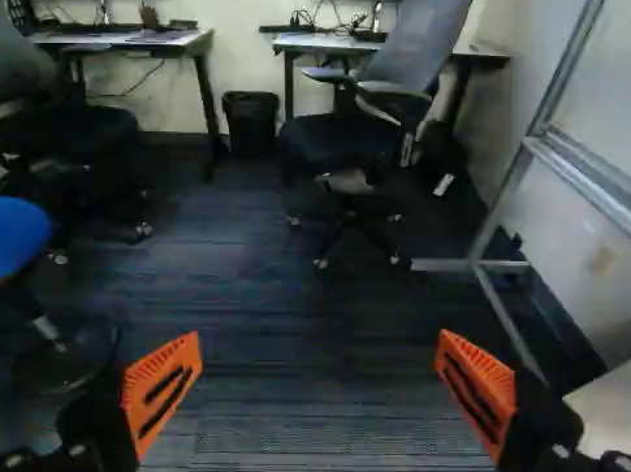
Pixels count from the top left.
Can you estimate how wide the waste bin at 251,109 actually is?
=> Looks like 32.0 cm.
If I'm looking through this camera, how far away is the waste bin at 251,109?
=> About 206.2 cm from the camera.
